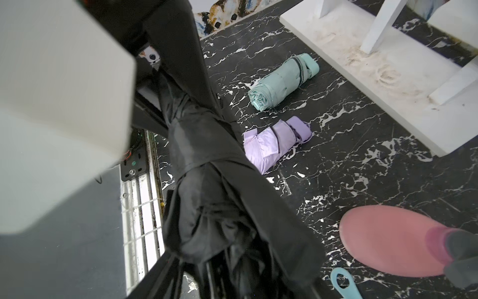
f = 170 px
EE-frame delta to the green umbrella: right by 10.0 cm, then up by 5.2 cm, then forward by 30.5 cm
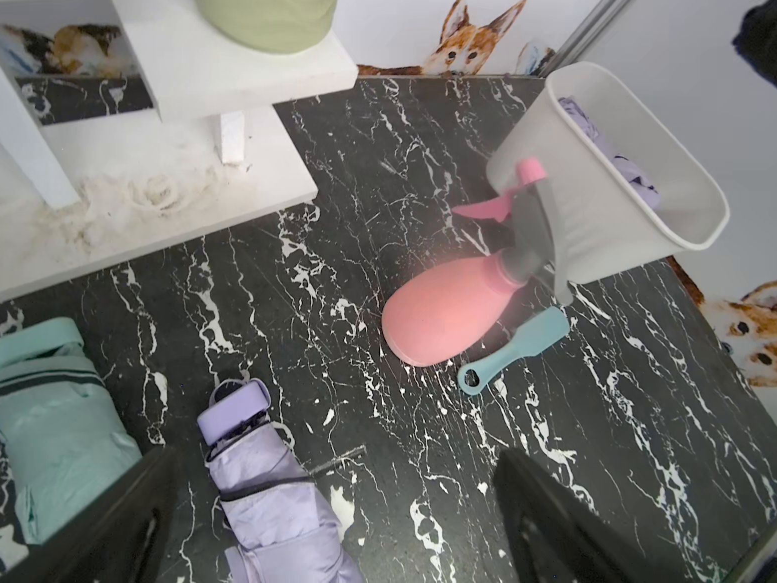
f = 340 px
EE-frame delta to the loose lilac umbrella @ x=275, y=502: left by 4.4 cm, then down by 14.5 cm, then forward by 7.7 cm
